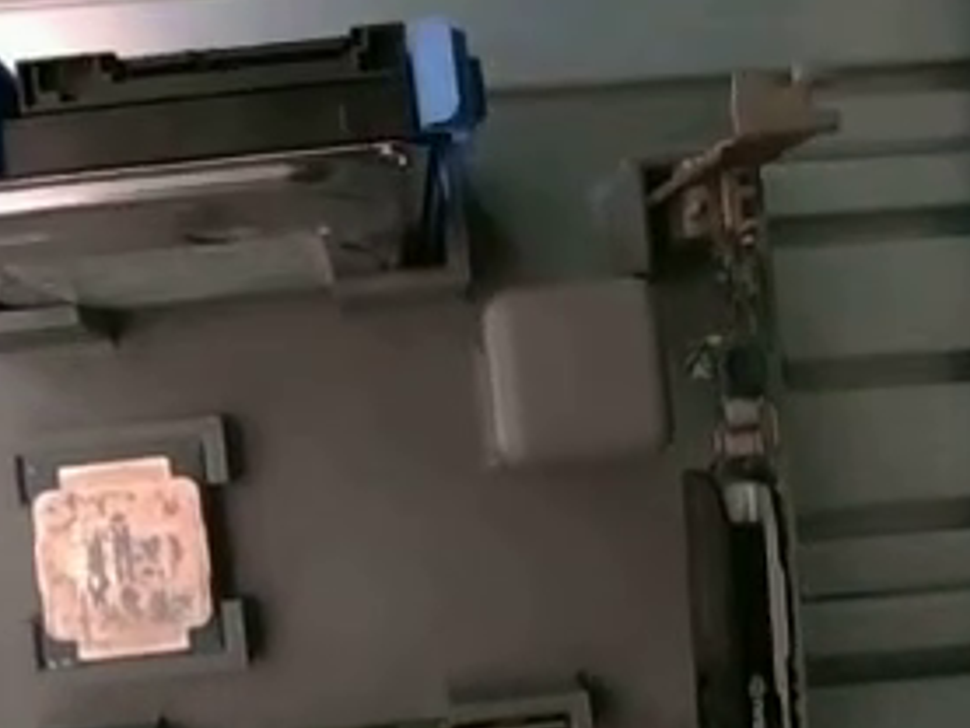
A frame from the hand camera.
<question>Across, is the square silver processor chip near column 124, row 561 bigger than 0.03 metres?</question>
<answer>Yep</answer>
